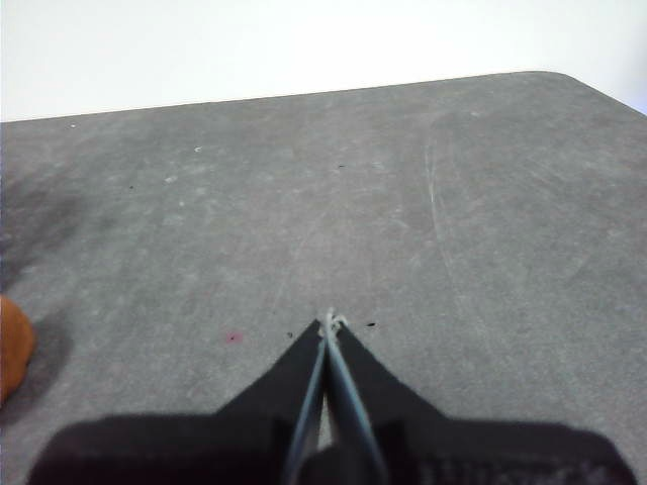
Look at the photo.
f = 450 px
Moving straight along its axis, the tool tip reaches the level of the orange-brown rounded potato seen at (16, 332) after 11.2cm.
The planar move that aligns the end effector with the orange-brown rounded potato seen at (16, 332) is 18.2cm to the left and 7.3cm down.
